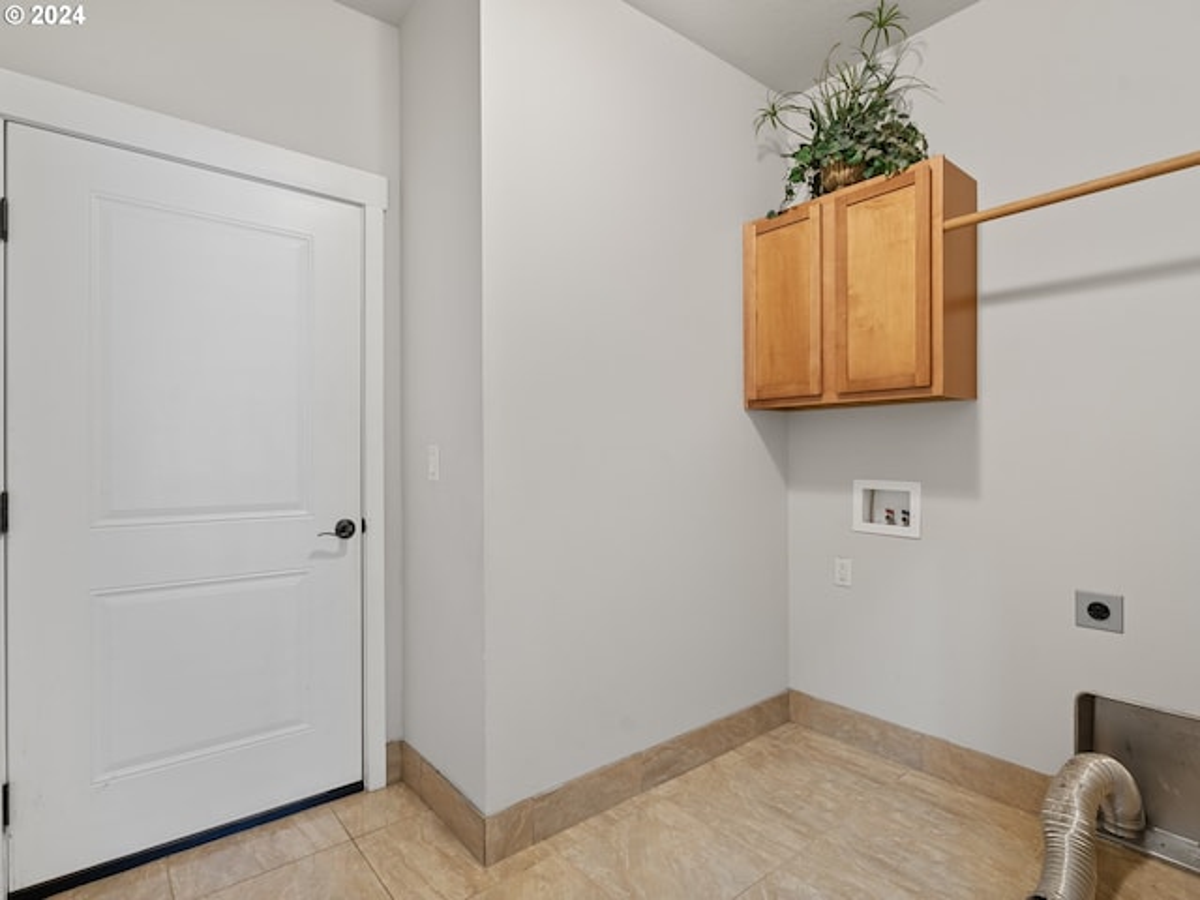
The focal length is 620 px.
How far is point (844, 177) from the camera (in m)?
2.21
